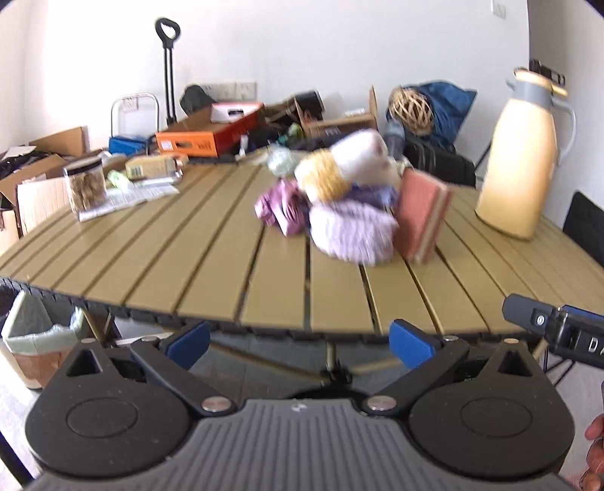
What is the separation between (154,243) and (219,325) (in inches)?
7.14

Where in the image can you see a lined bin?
(36,340)

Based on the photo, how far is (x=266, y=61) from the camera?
101.6 centimetres

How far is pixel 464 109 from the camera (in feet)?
2.949

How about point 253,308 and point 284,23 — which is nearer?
point 253,308

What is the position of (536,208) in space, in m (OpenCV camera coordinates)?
(0.437, -0.082, 0.382)

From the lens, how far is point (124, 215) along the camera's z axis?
416mm

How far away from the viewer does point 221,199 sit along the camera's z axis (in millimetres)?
477

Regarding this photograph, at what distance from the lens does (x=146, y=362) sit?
0.073 m

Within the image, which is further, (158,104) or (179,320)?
(158,104)

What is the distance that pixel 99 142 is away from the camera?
1154mm

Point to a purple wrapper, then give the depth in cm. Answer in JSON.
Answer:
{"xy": [279, 208], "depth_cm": 35.9}

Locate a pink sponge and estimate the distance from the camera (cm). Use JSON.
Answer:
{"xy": [421, 217], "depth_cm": 30.2}

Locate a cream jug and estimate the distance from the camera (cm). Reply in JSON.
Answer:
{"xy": [523, 159], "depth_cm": 35.7}

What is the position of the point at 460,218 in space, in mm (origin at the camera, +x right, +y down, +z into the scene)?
(300, -63, 467)

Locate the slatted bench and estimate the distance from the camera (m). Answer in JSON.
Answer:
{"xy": [211, 242], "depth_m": 0.347}

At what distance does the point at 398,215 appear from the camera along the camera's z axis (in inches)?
13.53

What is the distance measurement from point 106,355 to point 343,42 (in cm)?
131.8

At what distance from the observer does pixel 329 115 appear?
3.367 ft

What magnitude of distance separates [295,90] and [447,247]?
3.371ft

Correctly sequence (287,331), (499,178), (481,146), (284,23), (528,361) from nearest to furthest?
(528,361) → (287,331) → (499,178) → (284,23) → (481,146)

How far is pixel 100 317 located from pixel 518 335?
0.607 metres
